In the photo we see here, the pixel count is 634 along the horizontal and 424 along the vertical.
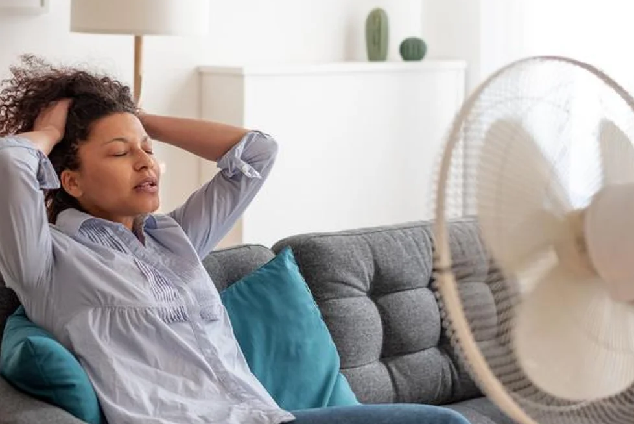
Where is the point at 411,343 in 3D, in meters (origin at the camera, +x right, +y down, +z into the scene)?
(0.20, 0.28, 4.02)

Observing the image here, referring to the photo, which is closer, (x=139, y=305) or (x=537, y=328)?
(x=537, y=328)

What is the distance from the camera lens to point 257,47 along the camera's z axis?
6746mm

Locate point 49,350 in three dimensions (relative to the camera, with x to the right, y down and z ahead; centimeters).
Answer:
(-41, 21, 294)

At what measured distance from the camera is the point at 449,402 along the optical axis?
415 centimetres

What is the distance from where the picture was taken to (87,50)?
237 inches

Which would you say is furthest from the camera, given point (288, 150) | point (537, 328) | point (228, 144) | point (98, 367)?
point (288, 150)

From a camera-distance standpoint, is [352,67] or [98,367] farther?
[352,67]

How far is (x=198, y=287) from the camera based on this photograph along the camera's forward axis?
3.33 meters

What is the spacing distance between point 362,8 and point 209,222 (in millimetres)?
3729

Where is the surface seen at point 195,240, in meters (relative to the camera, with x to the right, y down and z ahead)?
(-0.22, 0.05, 3.54)

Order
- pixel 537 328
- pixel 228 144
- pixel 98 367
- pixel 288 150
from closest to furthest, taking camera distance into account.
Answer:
pixel 537 328 < pixel 98 367 < pixel 228 144 < pixel 288 150

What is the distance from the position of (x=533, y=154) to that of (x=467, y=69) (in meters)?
5.30

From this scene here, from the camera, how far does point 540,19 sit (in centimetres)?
694

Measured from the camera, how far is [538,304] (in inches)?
79.5

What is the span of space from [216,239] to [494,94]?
62.5 inches

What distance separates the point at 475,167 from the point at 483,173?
0.5 inches

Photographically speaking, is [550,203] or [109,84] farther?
[109,84]

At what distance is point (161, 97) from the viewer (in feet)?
21.0

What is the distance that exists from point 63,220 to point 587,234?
147cm

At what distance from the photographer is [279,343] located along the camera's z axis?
11.6 feet

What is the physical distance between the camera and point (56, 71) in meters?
3.54

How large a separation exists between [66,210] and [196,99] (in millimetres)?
3210
